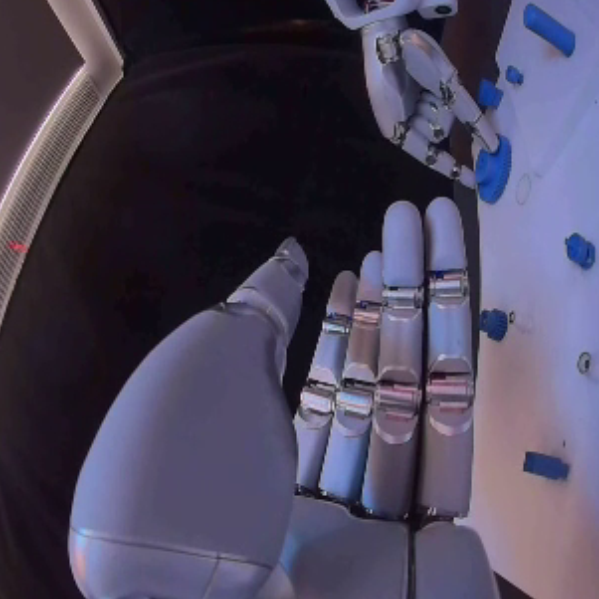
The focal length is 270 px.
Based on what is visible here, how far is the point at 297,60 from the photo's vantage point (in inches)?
32.42

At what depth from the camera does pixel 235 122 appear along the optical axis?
31.01 inches

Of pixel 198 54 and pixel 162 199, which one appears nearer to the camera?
pixel 162 199

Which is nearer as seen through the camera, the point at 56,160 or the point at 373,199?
the point at 373,199

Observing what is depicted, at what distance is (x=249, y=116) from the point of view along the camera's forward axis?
783 mm

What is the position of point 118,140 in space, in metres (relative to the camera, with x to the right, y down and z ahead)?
(-0.729, -0.558, 0.902)

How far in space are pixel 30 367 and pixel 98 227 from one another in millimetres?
481

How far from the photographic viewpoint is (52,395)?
0.597 metres

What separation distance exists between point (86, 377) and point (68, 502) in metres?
0.312

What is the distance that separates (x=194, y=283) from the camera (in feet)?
2.106

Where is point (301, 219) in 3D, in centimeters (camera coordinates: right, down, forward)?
(0.6, -15.4, 64.8)

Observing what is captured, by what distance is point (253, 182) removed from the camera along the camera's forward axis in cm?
70.5

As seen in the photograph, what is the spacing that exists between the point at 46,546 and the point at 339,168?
125.8 centimetres

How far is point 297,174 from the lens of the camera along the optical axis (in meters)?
0.689

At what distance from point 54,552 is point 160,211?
3.032 ft

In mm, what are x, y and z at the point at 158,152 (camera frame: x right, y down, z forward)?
(-477, -426, 818)

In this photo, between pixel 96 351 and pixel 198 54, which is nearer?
pixel 96 351

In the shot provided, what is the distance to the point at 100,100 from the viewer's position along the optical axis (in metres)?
1.044

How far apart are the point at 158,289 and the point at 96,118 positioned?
104.6 centimetres

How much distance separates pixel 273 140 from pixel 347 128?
20.8 cm

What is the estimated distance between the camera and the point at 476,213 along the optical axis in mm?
282
